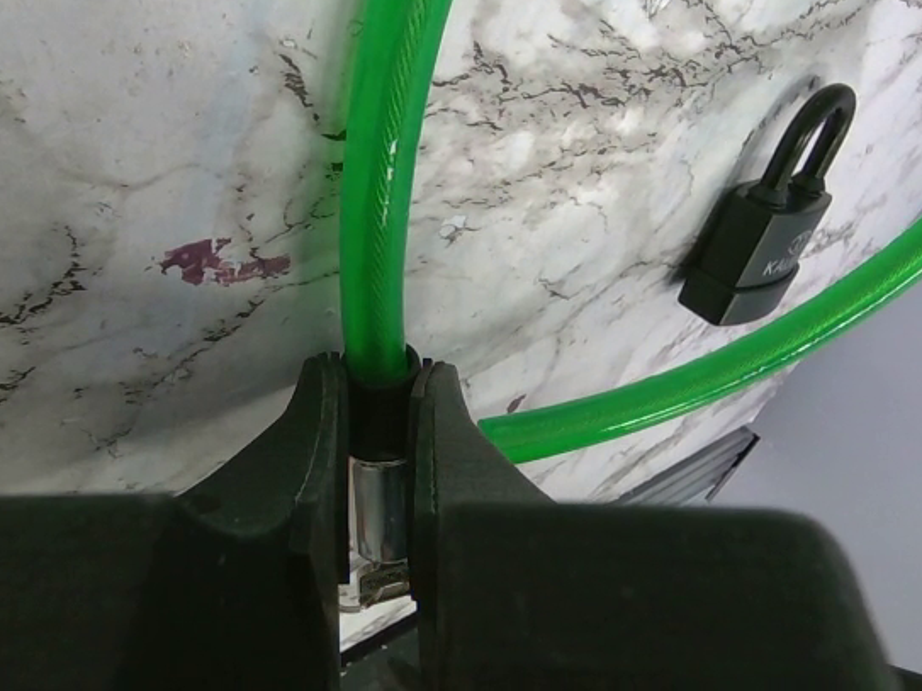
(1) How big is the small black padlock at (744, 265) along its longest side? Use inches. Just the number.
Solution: 3.5
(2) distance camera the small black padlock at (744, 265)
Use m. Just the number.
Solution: 0.237
